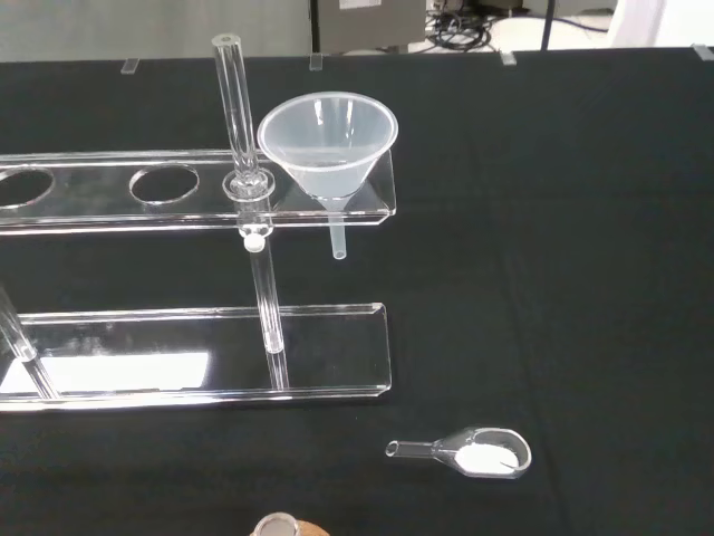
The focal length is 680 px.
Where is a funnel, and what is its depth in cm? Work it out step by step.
Position in the image: (328, 139)
Edges: (301, 188), (397, 124)
Apparent size = √((397 - 301)² + (188 - 124)²) = 115 px
Physical size ≈ 7.4 cm
Distance = focal length · physical size / apparent size = 680 · 7.4 / 115 = 43.8 cm
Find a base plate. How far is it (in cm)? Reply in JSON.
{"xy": [167, 356], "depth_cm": 58.6}
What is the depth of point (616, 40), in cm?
155.8
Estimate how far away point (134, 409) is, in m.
0.550
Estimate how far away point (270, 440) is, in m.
0.528
